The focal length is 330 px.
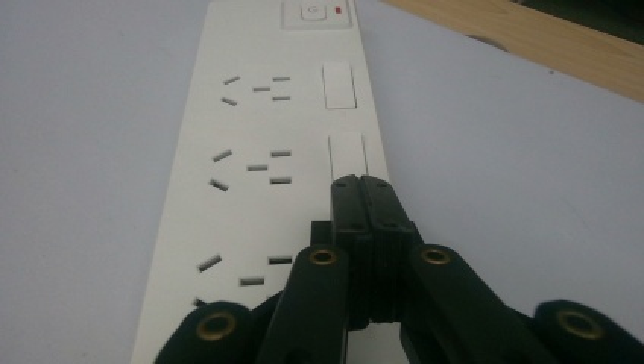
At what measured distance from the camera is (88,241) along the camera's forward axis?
0.449 feet

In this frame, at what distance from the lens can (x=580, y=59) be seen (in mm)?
228

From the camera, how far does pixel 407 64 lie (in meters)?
0.200

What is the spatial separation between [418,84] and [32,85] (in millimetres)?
220

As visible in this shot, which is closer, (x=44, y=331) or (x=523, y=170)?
(x=44, y=331)

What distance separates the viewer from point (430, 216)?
14.5cm

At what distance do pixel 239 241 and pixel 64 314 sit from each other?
0.242 feet

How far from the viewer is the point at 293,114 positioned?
5.60 inches

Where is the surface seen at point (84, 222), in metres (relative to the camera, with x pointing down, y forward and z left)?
(0.017, 0.142, 0.103)

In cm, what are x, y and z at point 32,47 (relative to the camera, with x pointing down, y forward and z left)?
(-8.4, 20.5, 18.0)

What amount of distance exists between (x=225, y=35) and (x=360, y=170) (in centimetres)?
10.8

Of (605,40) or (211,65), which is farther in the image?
(605,40)

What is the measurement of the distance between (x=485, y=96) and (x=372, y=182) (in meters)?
0.128

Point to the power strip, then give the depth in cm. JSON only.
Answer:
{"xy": [260, 152], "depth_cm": 13.2}

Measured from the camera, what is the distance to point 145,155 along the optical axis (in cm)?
16.1

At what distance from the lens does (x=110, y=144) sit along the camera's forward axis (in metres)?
0.165

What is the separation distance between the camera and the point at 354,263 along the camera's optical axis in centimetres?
7.5

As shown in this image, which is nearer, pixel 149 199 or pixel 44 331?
pixel 44 331
